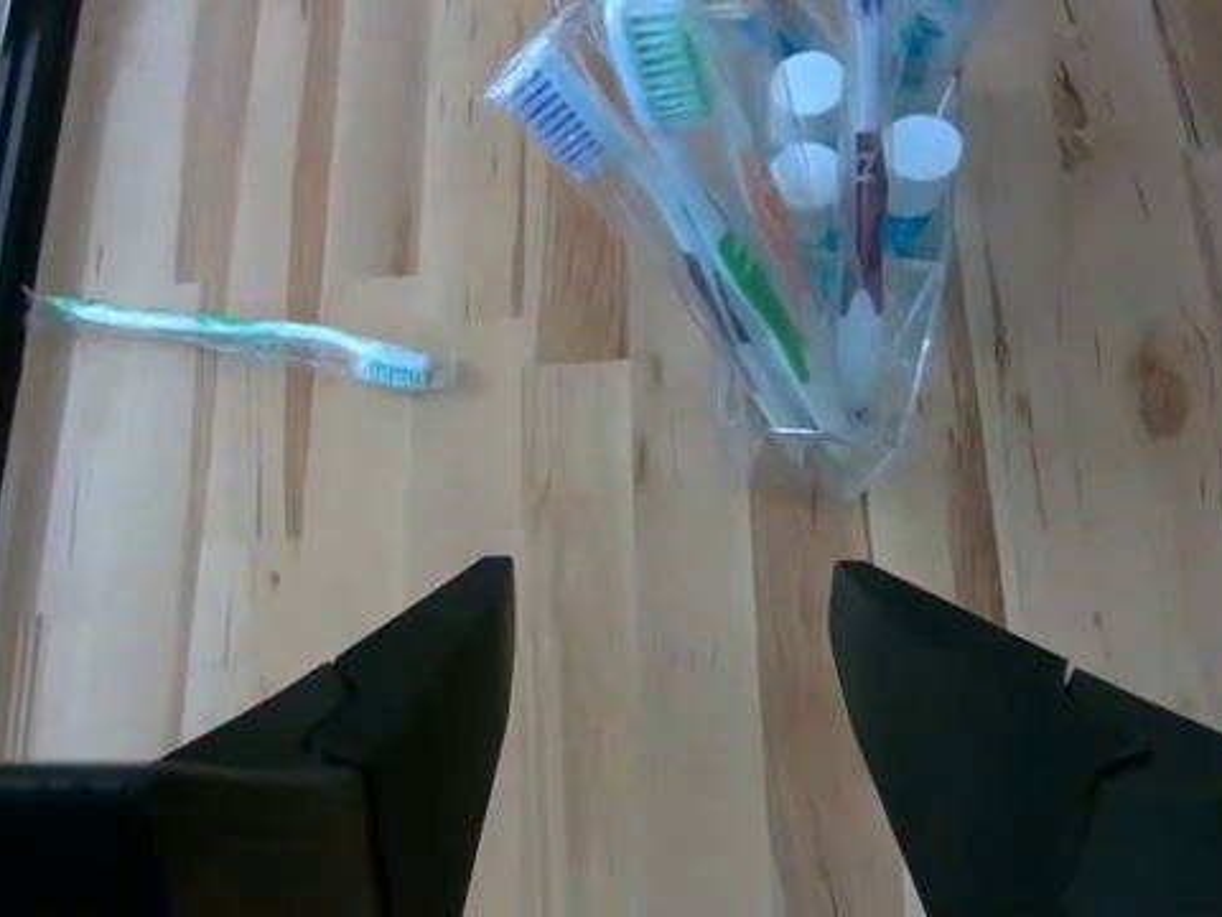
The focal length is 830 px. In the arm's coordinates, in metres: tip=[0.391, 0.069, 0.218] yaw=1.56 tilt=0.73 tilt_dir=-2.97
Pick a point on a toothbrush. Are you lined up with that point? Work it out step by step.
Toothbrush: at (393, 368)
Where the gripper would land if it went straight down: (730, 721)
Gap right in the image ≈ -0.126 m
Gap up in the image ≈ 0.136 m
Image right, in the arm's axes = (cos(yaw), sin(yaw)) = (cos(1.56), sin(1.56)) = (0.011, 1.000)
Image up, in the arm's axes = (-sin(yaw), cos(yaw)) = (-1.000, 0.011)
Move = gap right × image right + gap up × image up = -0.126 × (0.011, 1.000) + 0.136 × (-1.000, 0.011) = (-0.137, -0.125) m
Goal = tip + move = (0.391, 0.069) + (-0.137, -0.125) = (0.254, -0.056) m
Length of the move = √((-0.137)² + (-0.125)²) = 0.185 m
Lined up (within 0.02 m)? 0.185 ≥ 0.02, so no
